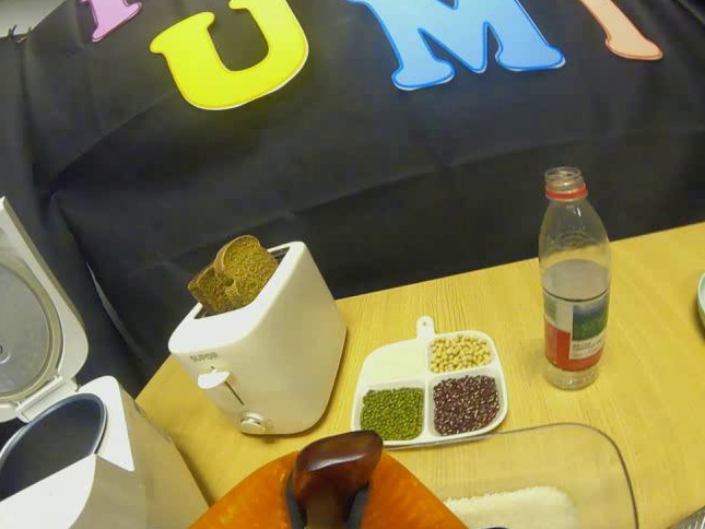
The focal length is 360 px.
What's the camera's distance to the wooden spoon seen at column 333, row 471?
3.5 in

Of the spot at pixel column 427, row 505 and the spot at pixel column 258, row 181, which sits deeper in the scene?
the spot at pixel column 258, row 181

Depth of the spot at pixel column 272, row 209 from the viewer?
25.7 in

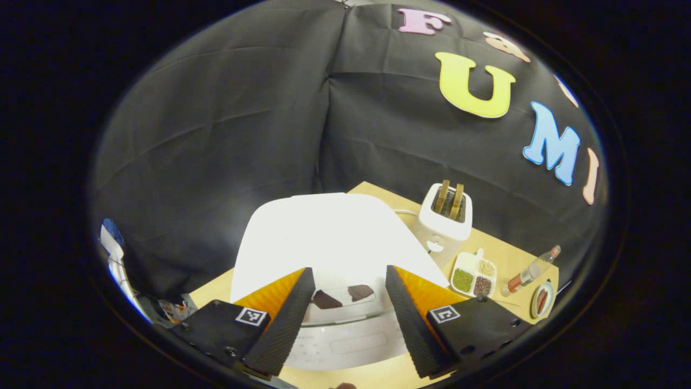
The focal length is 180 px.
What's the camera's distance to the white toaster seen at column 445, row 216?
14.8 in

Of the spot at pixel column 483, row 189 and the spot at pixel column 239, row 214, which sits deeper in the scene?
the spot at pixel column 239, row 214

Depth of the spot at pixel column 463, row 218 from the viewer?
14.5 in

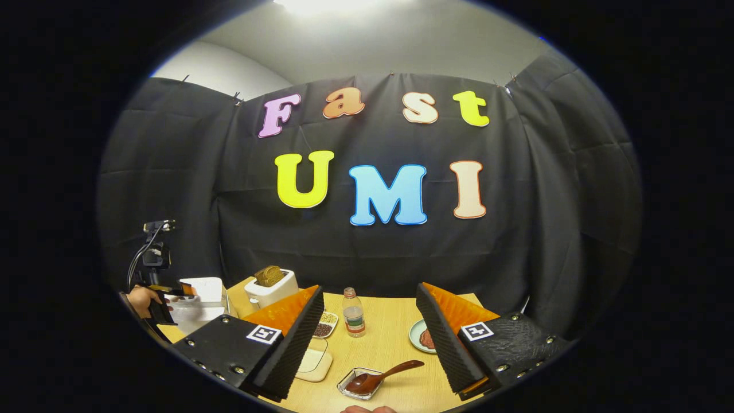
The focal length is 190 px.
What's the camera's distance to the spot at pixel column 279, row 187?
33.7 in

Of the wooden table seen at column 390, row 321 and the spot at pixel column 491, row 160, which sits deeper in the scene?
the spot at pixel column 491, row 160

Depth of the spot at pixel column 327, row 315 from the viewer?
21.5 in

